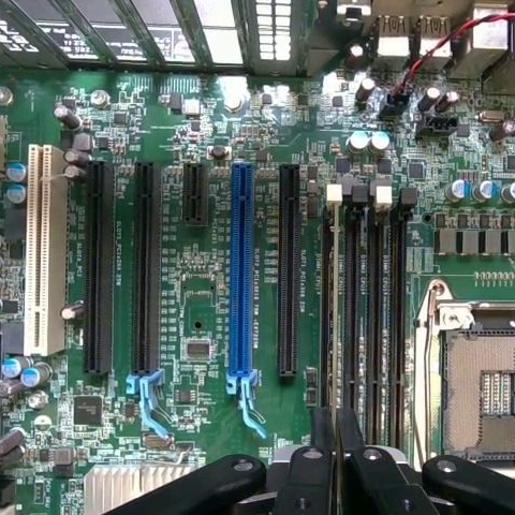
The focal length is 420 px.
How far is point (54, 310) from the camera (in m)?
0.175
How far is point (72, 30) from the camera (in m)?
0.174
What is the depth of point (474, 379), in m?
0.191
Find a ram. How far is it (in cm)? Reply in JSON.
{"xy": [330, 322], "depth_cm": 18.9}
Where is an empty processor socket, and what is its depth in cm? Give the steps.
Pixel: (498, 386)
Edges: (498, 330), (498, 459)
Size in the image = 459 - 330 = 129 px
Physical size ~ 5.9 cm
Depth = focal length * physical size / size in the image = 420 * 5.9 / 129 = 19.2 cm
